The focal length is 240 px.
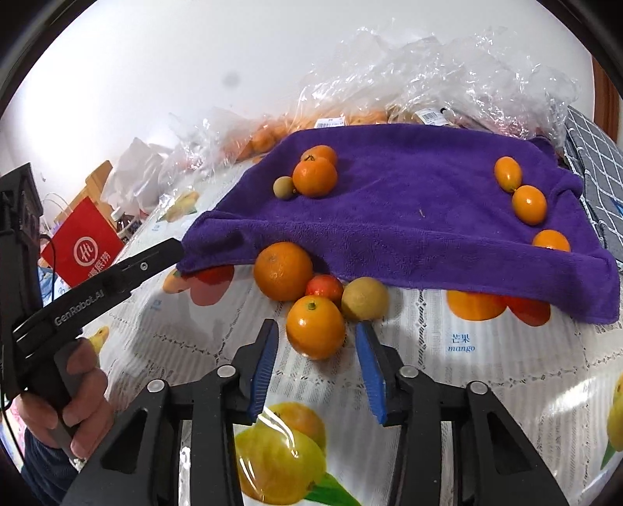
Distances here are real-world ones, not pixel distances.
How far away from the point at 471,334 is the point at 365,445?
0.09 metres

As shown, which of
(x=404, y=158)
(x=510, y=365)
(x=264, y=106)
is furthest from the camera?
(x=264, y=106)

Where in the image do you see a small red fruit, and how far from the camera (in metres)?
(325, 286), 0.140 metres

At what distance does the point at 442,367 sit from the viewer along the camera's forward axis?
0.354 ft

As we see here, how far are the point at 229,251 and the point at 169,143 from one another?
58.6 centimetres

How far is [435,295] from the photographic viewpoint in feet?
0.45

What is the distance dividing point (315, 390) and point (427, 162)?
25.2cm

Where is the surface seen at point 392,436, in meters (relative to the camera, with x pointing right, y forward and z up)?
(0.037, 0.091, -0.084)

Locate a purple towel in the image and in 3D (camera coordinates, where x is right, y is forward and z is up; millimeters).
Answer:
[409,210], at (78, 187, 46)

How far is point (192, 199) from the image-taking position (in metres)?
0.33

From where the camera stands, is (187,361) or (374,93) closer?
(187,361)

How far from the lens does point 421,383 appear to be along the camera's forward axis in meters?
0.07

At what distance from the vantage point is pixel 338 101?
329mm

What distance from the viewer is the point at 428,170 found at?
0.22 meters

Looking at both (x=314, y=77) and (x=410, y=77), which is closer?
(x=410, y=77)

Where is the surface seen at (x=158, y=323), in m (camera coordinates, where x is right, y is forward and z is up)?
(-0.141, 0.175, -0.052)

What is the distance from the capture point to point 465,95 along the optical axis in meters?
0.24

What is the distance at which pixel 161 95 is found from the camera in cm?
41.0

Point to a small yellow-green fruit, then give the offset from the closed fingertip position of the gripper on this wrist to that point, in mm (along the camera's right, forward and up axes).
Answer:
(284, 188), offset (-33, 101, 113)

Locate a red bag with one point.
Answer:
(81, 241)

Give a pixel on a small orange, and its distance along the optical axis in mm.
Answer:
(315, 326), 111 mm

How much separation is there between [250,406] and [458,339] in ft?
0.38
